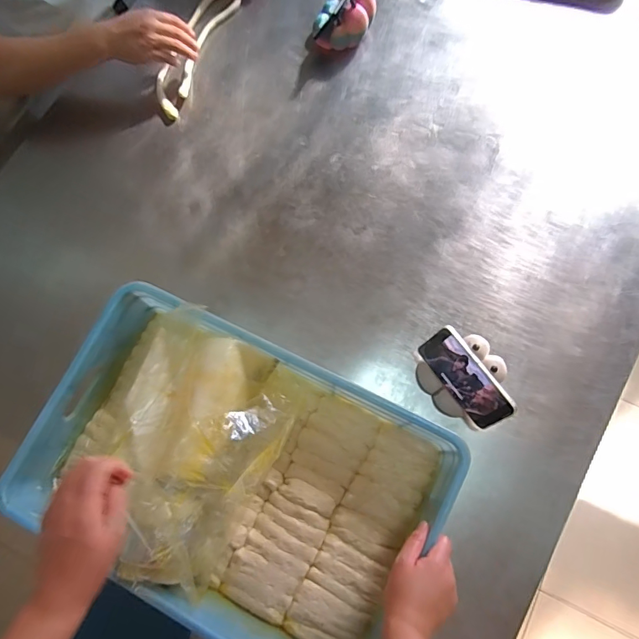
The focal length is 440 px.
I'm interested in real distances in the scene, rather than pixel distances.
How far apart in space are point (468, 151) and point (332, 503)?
25.45 inches

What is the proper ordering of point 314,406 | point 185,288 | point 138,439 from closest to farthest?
point 138,439, point 314,406, point 185,288

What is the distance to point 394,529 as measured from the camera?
58.6 centimetres

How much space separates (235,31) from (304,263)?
0.515m

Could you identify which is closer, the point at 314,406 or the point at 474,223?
the point at 314,406

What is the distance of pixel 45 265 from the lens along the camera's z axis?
79.8cm

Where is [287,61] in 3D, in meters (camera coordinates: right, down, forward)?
(-0.064, -0.502, 0.882)

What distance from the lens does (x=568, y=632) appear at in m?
1.165

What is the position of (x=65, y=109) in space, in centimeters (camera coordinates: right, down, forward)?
(-46.1, -37.7, 80.1)

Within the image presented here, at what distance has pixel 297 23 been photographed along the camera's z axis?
35.99 inches

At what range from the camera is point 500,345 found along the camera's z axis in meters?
0.710

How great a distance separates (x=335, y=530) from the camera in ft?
1.920

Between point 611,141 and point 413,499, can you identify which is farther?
point 611,141

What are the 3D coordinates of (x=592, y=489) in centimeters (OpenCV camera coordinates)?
(80.3, 50.3, 127.4)

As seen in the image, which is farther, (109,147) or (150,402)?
(109,147)

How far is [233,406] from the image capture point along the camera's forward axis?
554 millimetres

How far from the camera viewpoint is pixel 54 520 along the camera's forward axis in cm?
35.2

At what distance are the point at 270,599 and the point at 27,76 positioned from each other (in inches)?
35.87

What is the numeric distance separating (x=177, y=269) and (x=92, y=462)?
0.411 m

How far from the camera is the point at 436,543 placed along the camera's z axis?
49.8cm

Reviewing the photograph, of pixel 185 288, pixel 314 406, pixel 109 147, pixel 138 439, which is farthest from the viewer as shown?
pixel 109 147

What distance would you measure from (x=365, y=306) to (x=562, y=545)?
1006mm

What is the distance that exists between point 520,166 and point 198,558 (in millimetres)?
805
